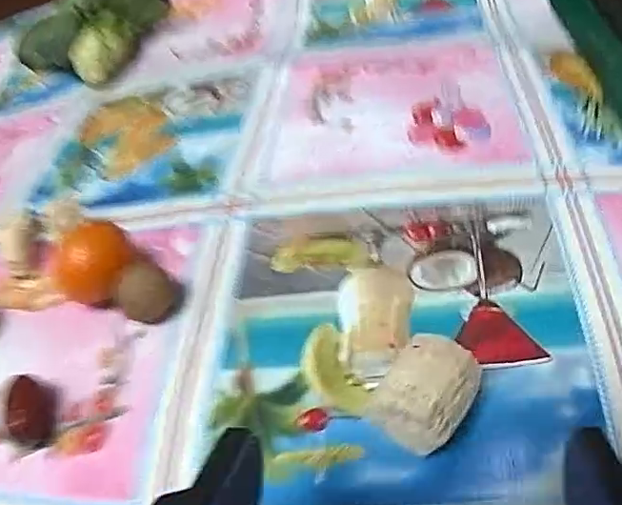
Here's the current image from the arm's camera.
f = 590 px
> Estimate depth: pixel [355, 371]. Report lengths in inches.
Roughly 7.3 in.
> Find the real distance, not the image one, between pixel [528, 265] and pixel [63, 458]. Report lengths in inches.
Roughly 7.1 in.
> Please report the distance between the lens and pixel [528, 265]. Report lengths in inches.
Roughly 8.0 in.
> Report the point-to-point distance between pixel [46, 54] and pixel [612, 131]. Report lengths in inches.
Roughly 16.2 in.
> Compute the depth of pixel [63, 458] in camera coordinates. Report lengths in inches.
Roughly 7.1 in.
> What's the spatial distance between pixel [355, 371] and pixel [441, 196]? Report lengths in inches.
Roughly 3.6 in.
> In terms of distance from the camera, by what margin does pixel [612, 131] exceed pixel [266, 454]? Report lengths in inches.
Roughly 3.3 in.
